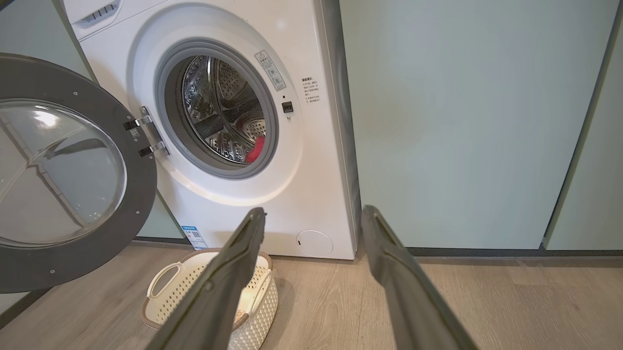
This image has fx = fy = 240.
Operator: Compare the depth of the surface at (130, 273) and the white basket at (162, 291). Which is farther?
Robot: surface at (130, 273)
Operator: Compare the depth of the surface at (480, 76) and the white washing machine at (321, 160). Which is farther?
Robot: white washing machine at (321, 160)
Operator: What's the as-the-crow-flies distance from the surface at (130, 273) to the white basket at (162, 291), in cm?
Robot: 46.9
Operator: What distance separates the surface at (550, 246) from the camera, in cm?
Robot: 53.6
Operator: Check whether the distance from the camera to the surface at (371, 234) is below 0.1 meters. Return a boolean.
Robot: True
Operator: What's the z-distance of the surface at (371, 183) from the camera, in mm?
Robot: 559
